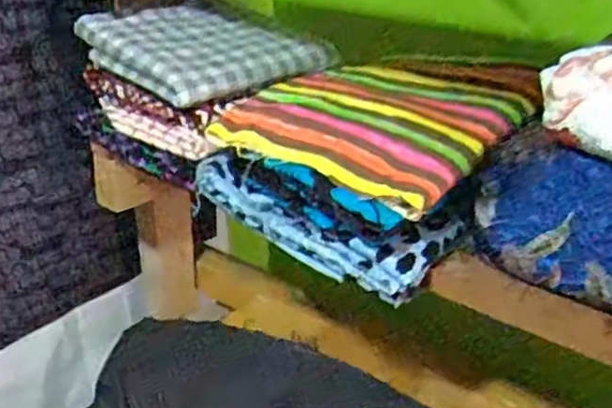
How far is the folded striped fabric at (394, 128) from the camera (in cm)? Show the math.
Endpoints: (206, 126), (524, 124)
Real span ≈ 26.4 cm
Span in pixels = √((524 − 206)² + (126 − 124)²) = 318 px
Focal length ≈ 710 px
Depth = focal length × real span ÷ span in pixels = 710 × 26.4 ÷ 318 = 58.9 cm
